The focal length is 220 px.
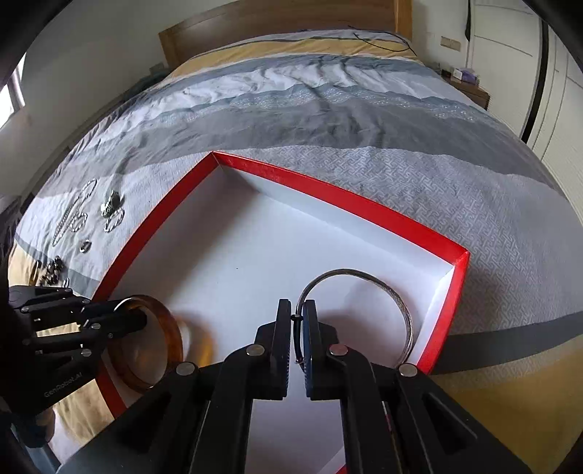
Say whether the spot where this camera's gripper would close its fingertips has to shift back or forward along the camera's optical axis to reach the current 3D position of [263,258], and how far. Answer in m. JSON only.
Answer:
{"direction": "forward", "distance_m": 0.027}

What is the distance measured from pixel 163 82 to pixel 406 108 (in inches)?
58.66

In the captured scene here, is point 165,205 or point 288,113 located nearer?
point 165,205

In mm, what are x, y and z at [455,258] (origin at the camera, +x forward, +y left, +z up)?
(105, -90, -6)

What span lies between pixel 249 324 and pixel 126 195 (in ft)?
0.867

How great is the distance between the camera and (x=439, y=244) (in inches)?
4.22

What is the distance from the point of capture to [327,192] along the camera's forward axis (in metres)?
0.132

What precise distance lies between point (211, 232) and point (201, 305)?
6.1 cm

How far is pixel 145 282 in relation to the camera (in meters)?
0.159

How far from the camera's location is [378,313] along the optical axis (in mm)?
124

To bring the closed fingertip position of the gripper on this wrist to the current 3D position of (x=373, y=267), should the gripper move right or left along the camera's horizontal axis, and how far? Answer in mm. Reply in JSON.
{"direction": "right", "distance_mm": 48}

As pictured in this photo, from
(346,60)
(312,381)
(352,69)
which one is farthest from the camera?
(346,60)

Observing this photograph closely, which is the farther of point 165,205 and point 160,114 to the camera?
point 160,114

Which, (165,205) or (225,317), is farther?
(165,205)

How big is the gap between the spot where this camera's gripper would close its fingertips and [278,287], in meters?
0.023

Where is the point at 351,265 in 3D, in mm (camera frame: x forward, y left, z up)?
(142, -35, -11)

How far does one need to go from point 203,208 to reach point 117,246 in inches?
4.68

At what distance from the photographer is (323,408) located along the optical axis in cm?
10.1

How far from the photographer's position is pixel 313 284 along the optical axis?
13.8cm

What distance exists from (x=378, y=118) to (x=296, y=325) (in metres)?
0.274

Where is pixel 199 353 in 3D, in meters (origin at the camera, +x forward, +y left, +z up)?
(0.126, 0.064, -0.069)

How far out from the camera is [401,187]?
0.568ft

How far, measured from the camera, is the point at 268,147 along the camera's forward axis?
9.01 inches

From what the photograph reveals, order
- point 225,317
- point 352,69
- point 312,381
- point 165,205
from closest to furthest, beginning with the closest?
point 312,381 → point 225,317 → point 165,205 → point 352,69

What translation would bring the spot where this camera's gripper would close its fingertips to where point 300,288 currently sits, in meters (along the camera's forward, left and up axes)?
(0.011, -0.001, 0.011)

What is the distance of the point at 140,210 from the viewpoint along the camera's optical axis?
0.701 ft

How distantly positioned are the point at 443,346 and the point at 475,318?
31 mm
